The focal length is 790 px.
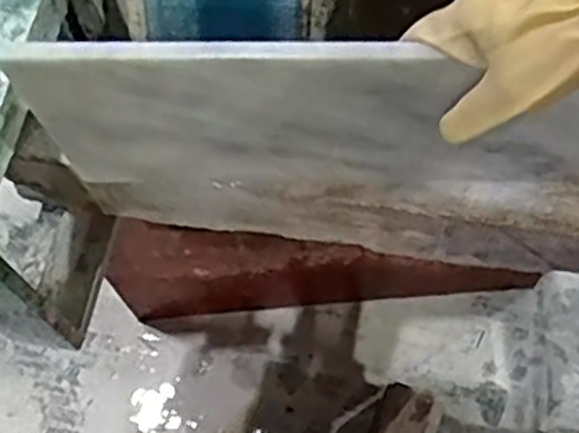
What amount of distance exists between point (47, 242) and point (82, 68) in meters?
0.251

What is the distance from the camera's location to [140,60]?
43.6 centimetres

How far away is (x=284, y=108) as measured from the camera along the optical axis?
0.479m

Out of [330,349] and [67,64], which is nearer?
[67,64]

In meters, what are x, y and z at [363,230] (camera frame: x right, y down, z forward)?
(0.056, 0.011, 0.596)

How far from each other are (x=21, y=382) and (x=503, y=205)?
86.6 centimetres

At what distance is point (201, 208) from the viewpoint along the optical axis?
0.611m

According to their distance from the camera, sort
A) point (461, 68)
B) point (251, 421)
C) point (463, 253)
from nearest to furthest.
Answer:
point (461, 68), point (463, 253), point (251, 421)

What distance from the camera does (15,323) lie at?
0.627 meters

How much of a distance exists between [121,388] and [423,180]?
76.3 cm

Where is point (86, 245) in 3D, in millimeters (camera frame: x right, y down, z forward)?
(-177, 27, 720)

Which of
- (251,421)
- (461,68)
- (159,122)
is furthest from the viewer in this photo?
(251,421)

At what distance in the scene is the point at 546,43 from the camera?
38.4 cm

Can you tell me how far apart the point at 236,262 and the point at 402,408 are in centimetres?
29.6

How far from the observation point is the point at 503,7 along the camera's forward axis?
1.294ft

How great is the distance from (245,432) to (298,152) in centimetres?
70.7

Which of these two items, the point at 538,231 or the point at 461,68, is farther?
the point at 538,231

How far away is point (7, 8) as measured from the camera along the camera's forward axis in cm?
54.4

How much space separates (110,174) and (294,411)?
2.201 ft

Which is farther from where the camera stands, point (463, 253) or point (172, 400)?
point (172, 400)

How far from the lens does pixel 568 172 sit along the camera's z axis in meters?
0.542

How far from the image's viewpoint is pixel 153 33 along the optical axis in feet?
1.988

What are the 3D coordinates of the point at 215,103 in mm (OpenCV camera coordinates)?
(-42, -65, 473)
